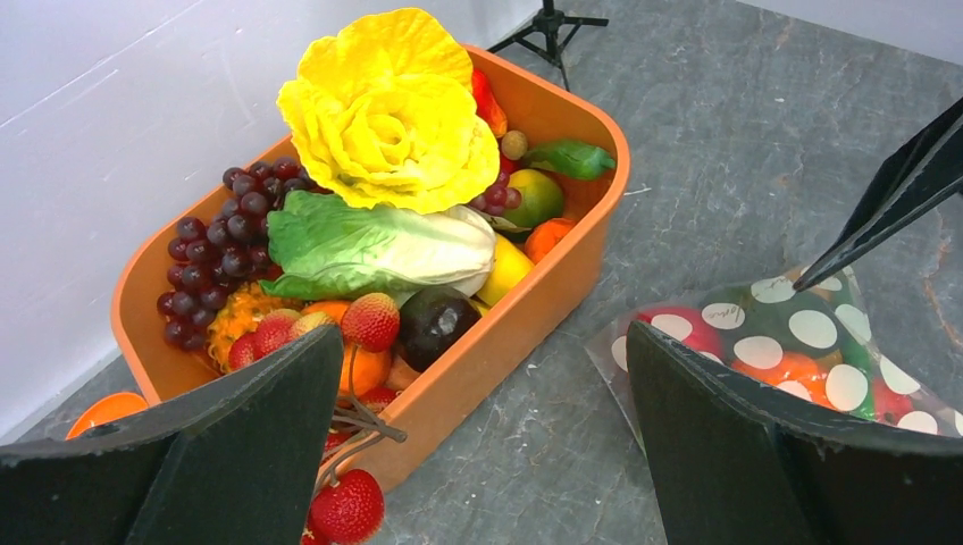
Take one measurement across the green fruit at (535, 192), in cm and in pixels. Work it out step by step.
Physical size ≈ 5.3 cm
Edge pixels: (529, 229), (540, 172)
Apparent size = √((540 - 529)² + (229 - 172)²) = 58 px
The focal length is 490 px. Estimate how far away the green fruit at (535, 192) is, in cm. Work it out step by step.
Distance from the camera = focal length · physical size / apparent size = 490 · 5.3 / 58 = 44.8 cm
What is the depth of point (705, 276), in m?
0.479
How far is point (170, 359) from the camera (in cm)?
38.4
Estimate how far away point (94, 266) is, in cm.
52.2
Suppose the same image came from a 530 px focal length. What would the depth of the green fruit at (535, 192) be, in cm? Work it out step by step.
Distance from the camera = focal length · physical size / apparent size = 530 · 5.3 / 58 = 48.4 cm
